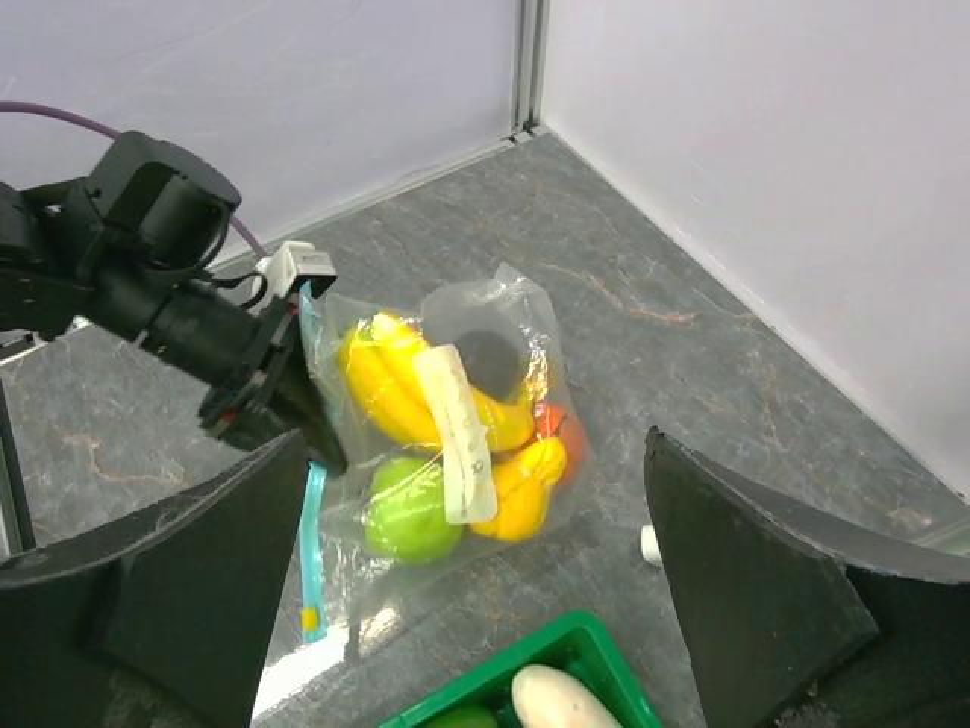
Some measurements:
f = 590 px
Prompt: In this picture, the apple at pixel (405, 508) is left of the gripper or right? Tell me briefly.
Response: I'd say left.

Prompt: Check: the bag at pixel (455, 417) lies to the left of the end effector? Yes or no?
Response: yes

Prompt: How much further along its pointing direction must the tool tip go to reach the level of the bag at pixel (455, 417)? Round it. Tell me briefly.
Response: 15 centimeters forward.

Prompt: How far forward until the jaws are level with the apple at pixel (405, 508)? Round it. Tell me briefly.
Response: Around 11 centimeters to go.

